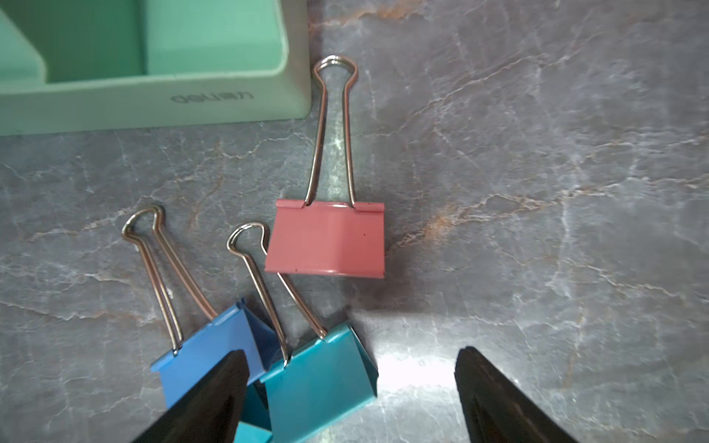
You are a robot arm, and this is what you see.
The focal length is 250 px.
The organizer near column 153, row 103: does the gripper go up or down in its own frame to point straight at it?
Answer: up
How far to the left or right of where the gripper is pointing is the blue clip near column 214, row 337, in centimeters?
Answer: 6.3 cm left
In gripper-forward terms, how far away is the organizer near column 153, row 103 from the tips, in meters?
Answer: roughly 0.044 m
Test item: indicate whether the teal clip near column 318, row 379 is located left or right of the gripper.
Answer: left
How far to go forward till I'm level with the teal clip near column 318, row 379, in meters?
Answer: roughly 0.010 m
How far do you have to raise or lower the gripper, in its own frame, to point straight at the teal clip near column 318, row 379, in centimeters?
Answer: 2.7 cm down
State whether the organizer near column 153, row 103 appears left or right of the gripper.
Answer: left
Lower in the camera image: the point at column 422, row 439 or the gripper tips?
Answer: the point at column 422, row 439
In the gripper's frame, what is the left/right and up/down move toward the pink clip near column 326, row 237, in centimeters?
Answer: 1.1 cm left, 3.2 cm up
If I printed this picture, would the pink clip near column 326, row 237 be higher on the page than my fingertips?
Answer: yes
